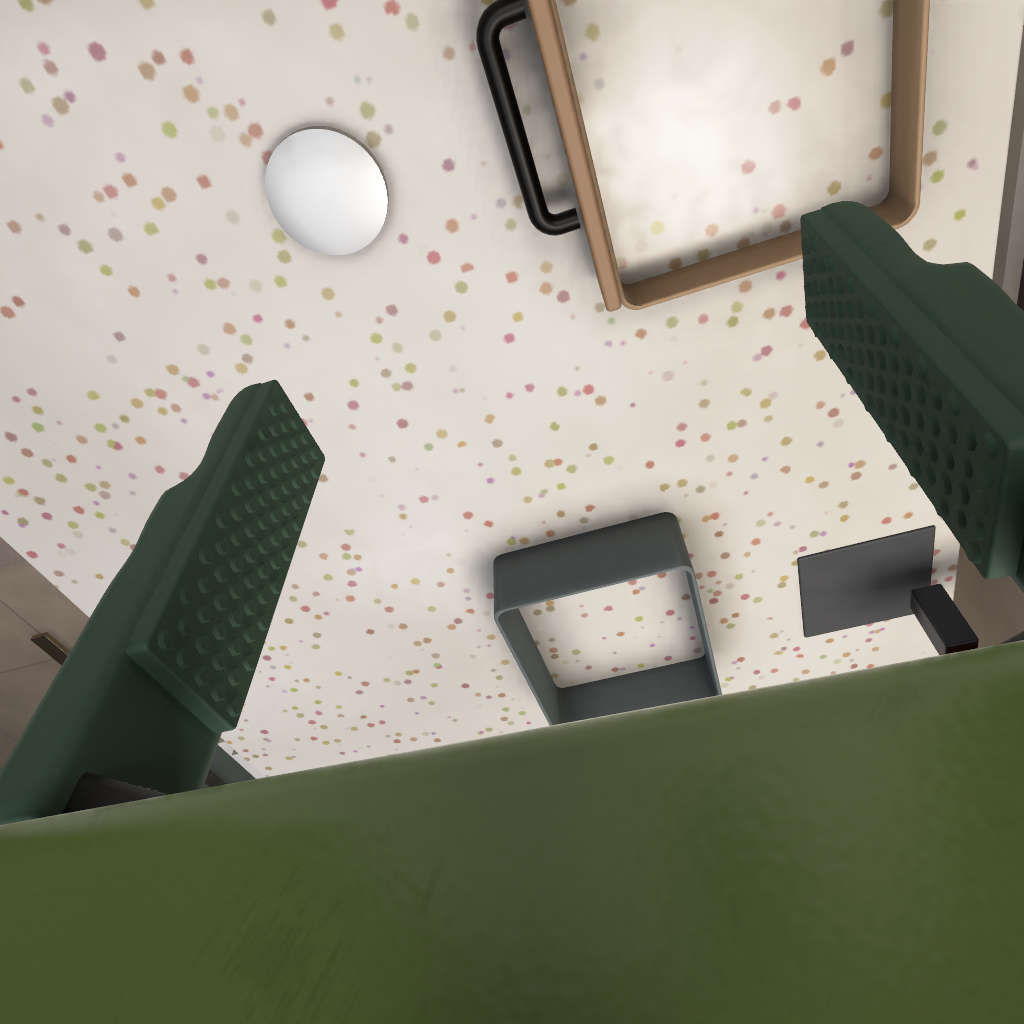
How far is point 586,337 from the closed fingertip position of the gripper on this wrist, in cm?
28.3

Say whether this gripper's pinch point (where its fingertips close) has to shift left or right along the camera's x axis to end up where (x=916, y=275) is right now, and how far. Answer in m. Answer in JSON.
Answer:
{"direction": "right", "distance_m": 0.052}

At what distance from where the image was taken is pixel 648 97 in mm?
335

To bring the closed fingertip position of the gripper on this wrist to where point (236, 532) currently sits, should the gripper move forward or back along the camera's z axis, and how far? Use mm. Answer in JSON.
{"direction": "back", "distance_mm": 24}

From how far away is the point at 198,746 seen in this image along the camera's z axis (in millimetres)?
104

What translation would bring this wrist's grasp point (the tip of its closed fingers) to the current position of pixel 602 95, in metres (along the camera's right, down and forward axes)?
(0.038, -0.164, 0.191)

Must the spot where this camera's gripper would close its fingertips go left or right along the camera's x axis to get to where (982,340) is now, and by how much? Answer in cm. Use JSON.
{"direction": "right", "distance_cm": 5.1}

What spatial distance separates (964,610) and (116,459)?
1507 millimetres

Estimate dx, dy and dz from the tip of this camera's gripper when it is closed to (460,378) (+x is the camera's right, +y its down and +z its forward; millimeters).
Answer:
(-36, -49, 287)

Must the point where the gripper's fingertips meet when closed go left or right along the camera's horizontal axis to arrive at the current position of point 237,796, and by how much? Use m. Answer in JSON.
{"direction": "left", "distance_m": 0.026}

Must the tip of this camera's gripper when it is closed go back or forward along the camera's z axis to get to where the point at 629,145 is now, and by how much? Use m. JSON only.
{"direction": "forward", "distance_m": 0.206}

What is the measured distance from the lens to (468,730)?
67.6cm

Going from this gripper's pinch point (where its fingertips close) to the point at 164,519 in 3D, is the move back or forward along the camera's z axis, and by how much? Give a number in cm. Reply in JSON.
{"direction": "back", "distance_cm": 2.7}

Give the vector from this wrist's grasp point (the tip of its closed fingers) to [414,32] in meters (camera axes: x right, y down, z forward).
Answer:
(-0.048, -0.182, 0.173)

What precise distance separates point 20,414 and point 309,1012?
1.636ft

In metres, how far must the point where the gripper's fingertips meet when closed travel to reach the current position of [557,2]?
0.255

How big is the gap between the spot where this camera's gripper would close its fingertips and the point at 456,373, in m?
0.291

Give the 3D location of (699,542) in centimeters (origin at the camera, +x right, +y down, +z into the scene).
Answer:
(13.9, 2.3, 52.5)

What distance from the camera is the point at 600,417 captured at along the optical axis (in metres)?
0.451

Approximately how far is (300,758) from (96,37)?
597 millimetres
